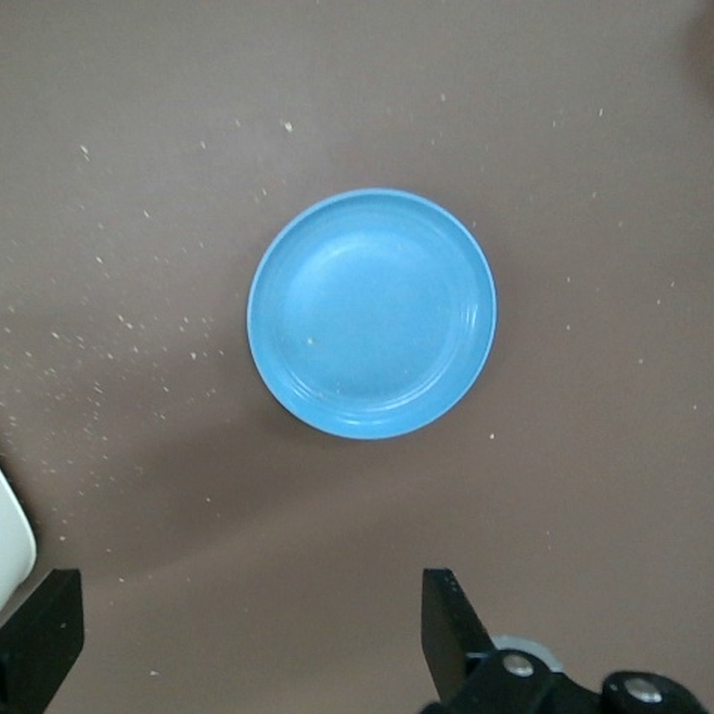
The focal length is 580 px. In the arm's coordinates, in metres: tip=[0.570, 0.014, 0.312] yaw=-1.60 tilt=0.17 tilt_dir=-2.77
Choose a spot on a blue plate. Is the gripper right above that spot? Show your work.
Blue plate: at (372, 313)
Spot straight below the gripper: (252, 352)
Gap right in the image ≈ 0.098 m
Gap up in the image ≈ 0.026 m
Image right, in the arm's axes = (cos(yaw), sin(yaw)) = (cos(-1.60), sin(-1.60)) = (-0.029, -1.000)
Image up, in the arm's axes = (-sin(yaw), cos(yaw)) = (1.000, -0.029)
Move = gap right · image right + gap up · image up = 0.098 · (-0.029, -1.000) + 0.026 · (1.000, -0.029) = (0.023, -0.099) m
New position = tip + move = (0.570, 0.014) + (0.023, -0.099) = (0.593, -0.085) m
Length of the move = √(0.023² + (-0.099)²) = 0.102 m
Lined up (within 0.02 m)? 0.102 ≥ 0.02, so no
